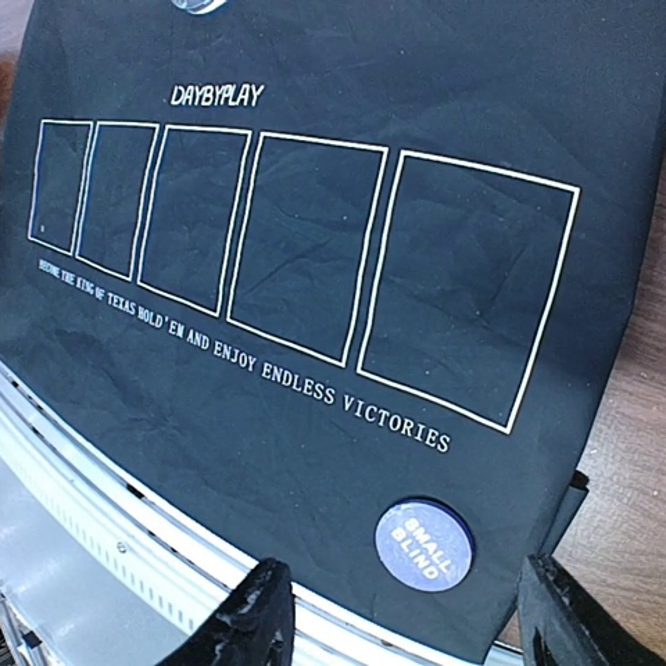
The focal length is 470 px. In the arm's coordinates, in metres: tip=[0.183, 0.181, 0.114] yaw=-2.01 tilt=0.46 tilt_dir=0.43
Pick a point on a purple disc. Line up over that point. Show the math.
Purple disc: at (423, 541)
Where the gripper would land: (490, 439)
Offset right in the picture ≈ -0.028 m
Offset up in the picture ≈ -0.053 m
Picture right, in the arm's axes = (cos(yaw), sin(yaw)) = (cos(-2.01), sin(-2.01)) = (-0.425, -0.905)
Picture up, in the arm's axes = (-sin(yaw), cos(yaw)) = (0.905, -0.425)
Move = offset right × picture right + offset up × picture up = -0.028 × (-0.425, -0.905) + (-0.053) × (0.905, -0.425) = (-0.036, 0.048) m
Target = tip + move = (0.183, 0.181) + (-0.036, 0.048) = (0.147, 0.229) m
Distance to move = √((-0.036)² + 0.048²) = 0.060 m
Lined up before the move (within 0.02 m)? 0.060 ≥ 0.02, so no
